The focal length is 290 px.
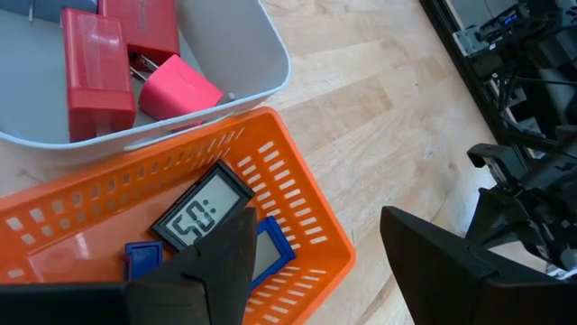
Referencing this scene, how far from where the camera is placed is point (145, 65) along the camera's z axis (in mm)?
190

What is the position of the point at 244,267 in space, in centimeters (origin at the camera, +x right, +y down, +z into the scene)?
(-1.4, 3.0, 8.6)

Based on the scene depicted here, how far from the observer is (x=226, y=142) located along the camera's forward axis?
0.19m

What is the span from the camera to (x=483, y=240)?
14.18 inches

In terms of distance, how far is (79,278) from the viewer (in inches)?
5.90

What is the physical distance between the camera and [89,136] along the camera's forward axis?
151mm

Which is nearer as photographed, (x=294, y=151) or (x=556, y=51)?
(x=294, y=151)

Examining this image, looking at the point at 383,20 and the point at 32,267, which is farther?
the point at 383,20

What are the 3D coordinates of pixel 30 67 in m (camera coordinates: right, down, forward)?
(-0.150, -0.057, 0.167)

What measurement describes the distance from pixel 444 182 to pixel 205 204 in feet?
1.09

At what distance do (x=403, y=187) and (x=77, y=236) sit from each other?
0.999 feet

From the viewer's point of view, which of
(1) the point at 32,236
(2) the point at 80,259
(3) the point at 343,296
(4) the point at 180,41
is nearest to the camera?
(1) the point at 32,236

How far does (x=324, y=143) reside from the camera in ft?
0.94

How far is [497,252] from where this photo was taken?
16.53 inches

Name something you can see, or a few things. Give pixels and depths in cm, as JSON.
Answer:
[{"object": "small digital clock", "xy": [200, 215], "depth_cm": 18.5}]

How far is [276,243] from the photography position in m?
0.21

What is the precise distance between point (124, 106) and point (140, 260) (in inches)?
3.04

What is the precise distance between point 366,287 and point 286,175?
139 mm
